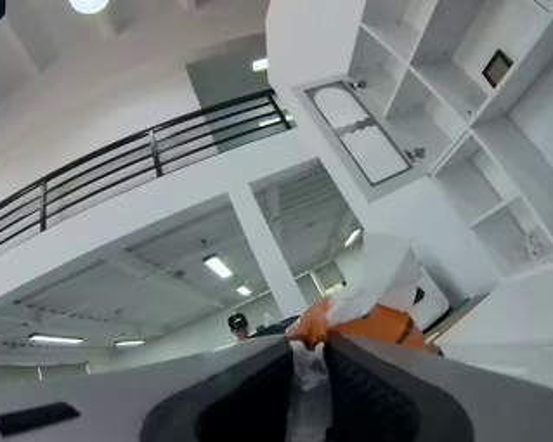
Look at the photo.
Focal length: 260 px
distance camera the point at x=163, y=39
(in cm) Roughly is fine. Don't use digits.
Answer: Three hundred forty-five centimetres.
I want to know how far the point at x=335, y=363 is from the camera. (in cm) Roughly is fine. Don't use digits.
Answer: Ten centimetres.
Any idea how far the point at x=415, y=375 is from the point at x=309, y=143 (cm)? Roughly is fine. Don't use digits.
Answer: Two hundred seventy-four centimetres.
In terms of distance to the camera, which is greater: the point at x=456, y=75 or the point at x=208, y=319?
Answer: The point at x=208, y=319.
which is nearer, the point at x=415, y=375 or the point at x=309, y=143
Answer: The point at x=415, y=375.
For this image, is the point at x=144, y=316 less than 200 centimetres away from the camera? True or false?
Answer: False.
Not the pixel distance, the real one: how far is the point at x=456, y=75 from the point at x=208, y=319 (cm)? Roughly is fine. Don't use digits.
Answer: Six hundred fifty-three centimetres.
